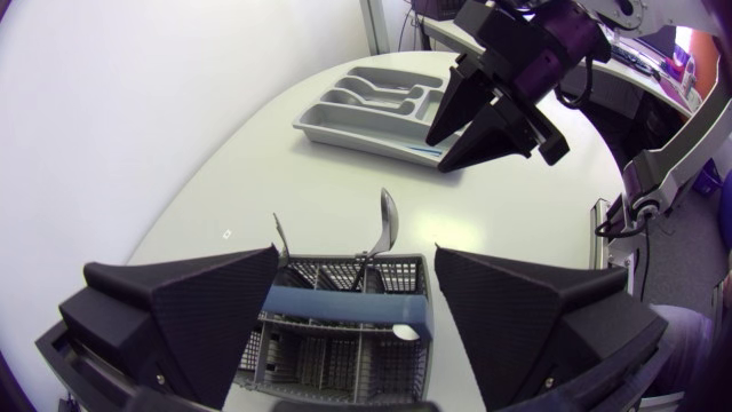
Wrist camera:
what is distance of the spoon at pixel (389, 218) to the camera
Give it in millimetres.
Around 197 millimetres.

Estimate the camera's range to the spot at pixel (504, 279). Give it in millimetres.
Around 60 millimetres.

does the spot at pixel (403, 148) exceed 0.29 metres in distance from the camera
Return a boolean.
True

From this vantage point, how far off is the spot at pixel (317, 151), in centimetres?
Around 55.1 centimetres.

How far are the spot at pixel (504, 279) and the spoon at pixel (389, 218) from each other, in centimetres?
Around 13.8 centimetres.

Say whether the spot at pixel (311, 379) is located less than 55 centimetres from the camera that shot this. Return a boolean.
True

